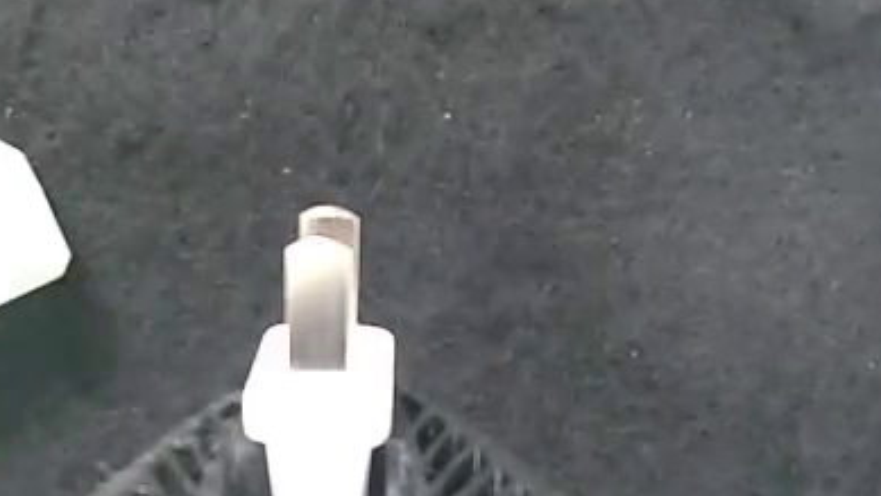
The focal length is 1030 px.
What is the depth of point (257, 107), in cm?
15.4
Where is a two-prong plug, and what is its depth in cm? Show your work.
Location: (322, 413)
Edges: (245, 431), (375, 448)
Span in pixels = √((375 - 245)² + (448 - 431)²) = 131 px
Actual span ≈ 1.5 cm
Depth = focal length · actual span / span in pixels = 1030 · 1.5 / 131 = 11.8 cm
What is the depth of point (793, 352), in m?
0.16
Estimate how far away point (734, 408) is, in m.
0.16
